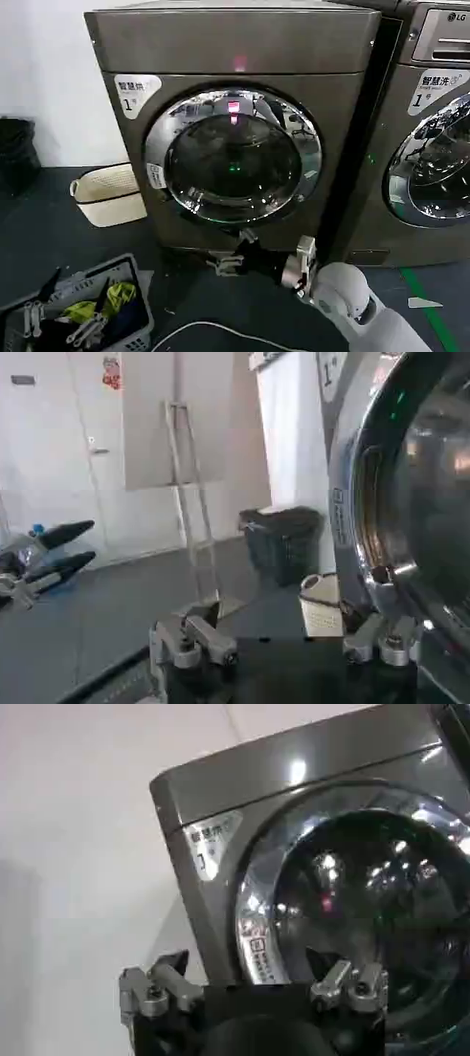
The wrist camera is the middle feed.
- Does point 415,367 lie farther from the camera than point 385,519?
A. Yes
B. No
- B.
- Can you estimate how far point 385,519 is from point 311,689?
A. 45 inches
B. 77 inches
C. 26 inches
D. 15 inches
- D.
- So how far is point 404,367 from point 367,377?
A. 1 inch
B. 4 inches
C. 8 inches
D. 2 inches
- D.
- What's the range from the camera to point 367,377?
A. 2 inches
B. 4 inches
C. 8 inches
D. 15 inches
- D.
- depth of point 311,689
A. 1 inch
B. 5 inches
C. 3 inches
D. 10 inches
- B.
- Looking at this photo, what's the depth of point 410,397?
A. 14 inches
B. 8 inches
C. 4 inches
D. 2 inches
- A.
- Depth estimate for point 404,367, please.
A. 13 inches
B. 7 inches
- A.
